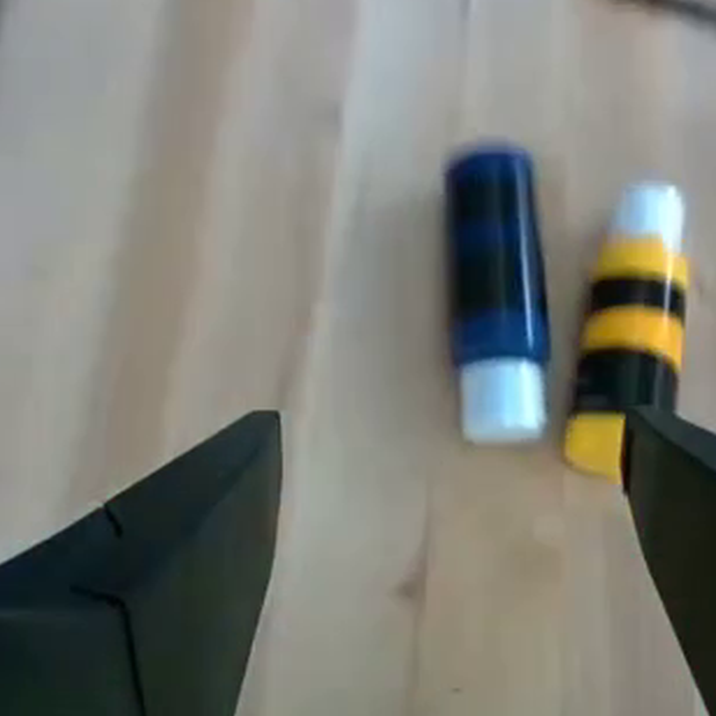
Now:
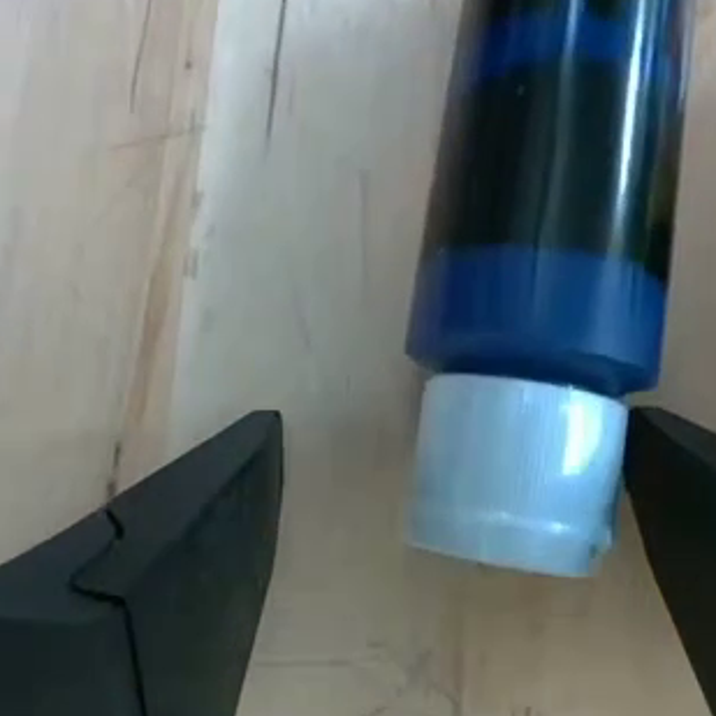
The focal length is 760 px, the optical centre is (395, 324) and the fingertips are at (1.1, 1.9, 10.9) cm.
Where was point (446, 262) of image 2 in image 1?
[461, 316]
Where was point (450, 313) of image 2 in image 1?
[467, 328]
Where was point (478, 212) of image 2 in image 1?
[478, 294]
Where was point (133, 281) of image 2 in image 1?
[295, 303]
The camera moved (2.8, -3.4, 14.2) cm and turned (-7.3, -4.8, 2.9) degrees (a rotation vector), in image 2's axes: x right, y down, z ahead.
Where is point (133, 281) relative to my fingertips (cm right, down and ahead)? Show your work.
In image 1: (295, 303)
Lens distortion: small
With the camera's turn undone = (295, 303) rotated by (7.3, 4.8, -2.9) degrees = (355, 209)
Parallax in x = 355 - 133 = 222 px
Pixels from centre = 355 - 395 = -40 px
Depth = (focal length · move right - pixels from centre · move ahead) / parallax = (760 · 2.8 - (-40) · 14.2) / 222 = (2128 - (-568)) / 222 = 2696 / 222 = 12.1 cm
Right of the camera = (x - centre x) · depth / focal length = (133 - 395) · 12.1 / 760 = -4.2 cm
Down from the camera = (y - centre y) · depth / focal length = (281 - 324) · 12.1 / 760 = -0.7 cm
From the fingertips = (right, down, depth) - fingertips = (-4.2, -0.7, 12.1) - (1.1, 1.9, 10.9) = (-5.3, -2.6, 1.2) cm
Between the fingers? no
